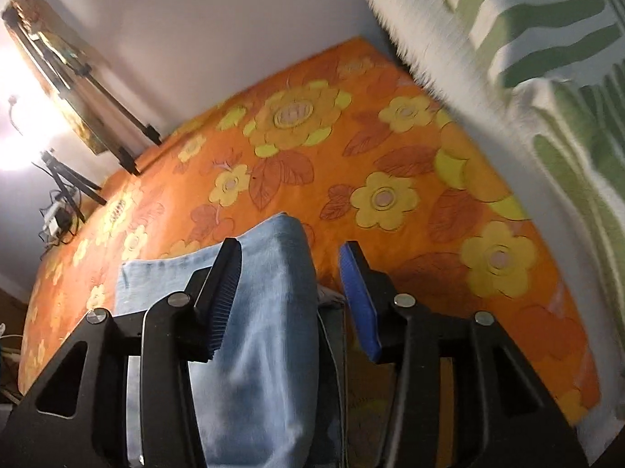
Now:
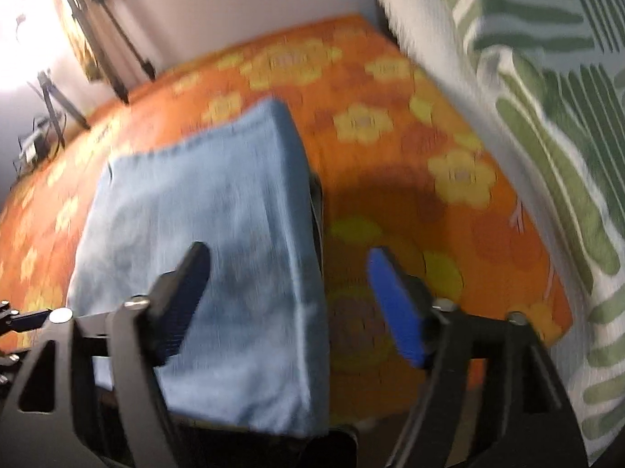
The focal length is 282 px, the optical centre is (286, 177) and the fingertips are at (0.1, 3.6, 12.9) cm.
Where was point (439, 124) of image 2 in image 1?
[471, 189]
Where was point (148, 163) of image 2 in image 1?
[159, 274]
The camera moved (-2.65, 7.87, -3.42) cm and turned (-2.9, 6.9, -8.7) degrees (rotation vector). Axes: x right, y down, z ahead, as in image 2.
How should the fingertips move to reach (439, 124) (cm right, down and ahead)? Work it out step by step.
In image 1: (471, 189)
Lens distortion: too large to triangulate
Estimated depth ~ 26.6 cm
Right of the camera ~ 16.3 cm
Down from the camera ~ -5.7 cm
From the fingertips = (right, down, depth) - fingertips = (16.3, -5.7, 26.6) - (0.1, 3.6, 12.9) = (16.2, -9.3, 13.7) cm
Would closing now pinch that exact spot? no
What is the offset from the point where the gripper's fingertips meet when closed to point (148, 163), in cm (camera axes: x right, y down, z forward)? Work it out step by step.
In image 1: (159, 274)
Lens distortion: too large to triangulate
Estimated depth ~ 27.0 cm
Right of the camera ~ -14.6 cm
Down from the camera ~ -1.4 cm
From the fingertips = (right, down, depth) - fingertips = (-14.6, -1.4, 27.0) - (0.1, 3.6, 12.9) = (-14.7, -5.0, 14.1) cm
Would closing now pinch that exact spot? no
